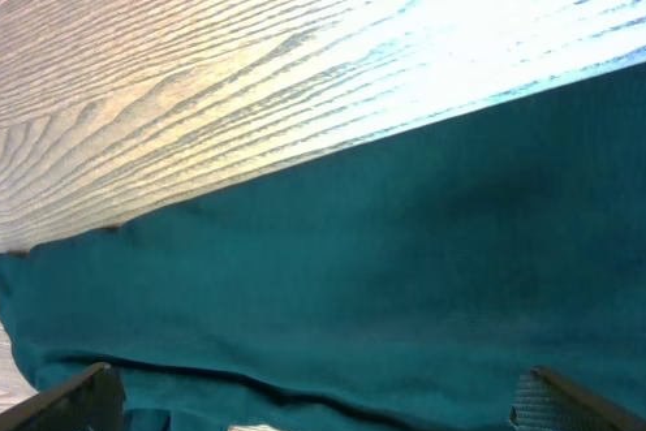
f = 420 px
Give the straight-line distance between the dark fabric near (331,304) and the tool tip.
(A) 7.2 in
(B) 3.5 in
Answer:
(A)
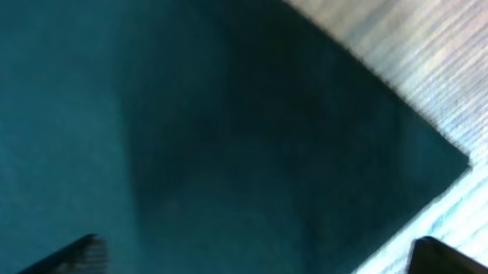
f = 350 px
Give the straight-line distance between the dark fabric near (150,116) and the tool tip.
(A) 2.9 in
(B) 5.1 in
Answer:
(A)
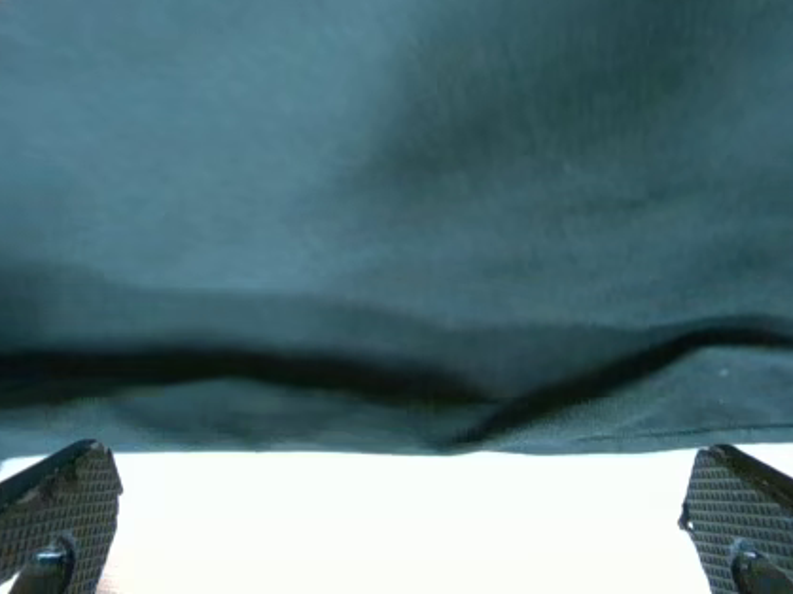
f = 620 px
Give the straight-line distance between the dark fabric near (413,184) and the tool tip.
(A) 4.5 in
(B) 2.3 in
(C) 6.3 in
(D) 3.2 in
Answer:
(A)
